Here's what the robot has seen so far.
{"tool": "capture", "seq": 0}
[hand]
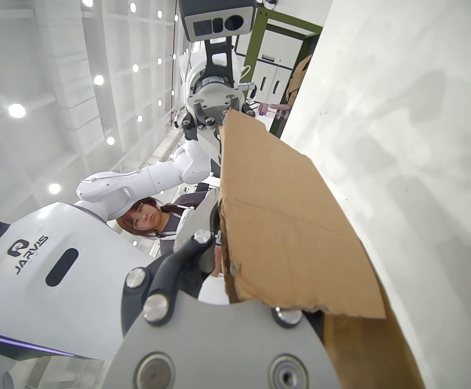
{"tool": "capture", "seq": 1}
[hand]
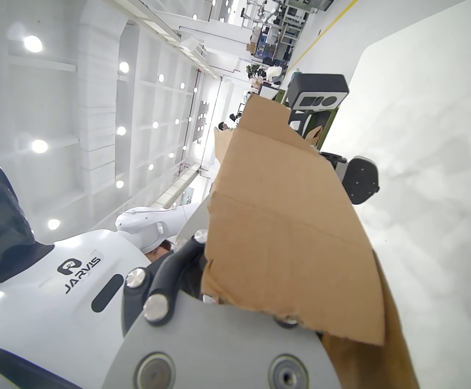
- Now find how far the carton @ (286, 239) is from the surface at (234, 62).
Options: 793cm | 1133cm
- 793cm
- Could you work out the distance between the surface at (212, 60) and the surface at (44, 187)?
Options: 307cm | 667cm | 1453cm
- 667cm
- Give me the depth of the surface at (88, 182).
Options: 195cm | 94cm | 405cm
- 405cm
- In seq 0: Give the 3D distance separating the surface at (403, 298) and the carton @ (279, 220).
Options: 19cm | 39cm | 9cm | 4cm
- 19cm
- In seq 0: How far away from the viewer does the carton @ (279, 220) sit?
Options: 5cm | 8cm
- 8cm
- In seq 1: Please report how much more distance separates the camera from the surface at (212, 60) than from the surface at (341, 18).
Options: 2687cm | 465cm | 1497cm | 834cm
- 465cm
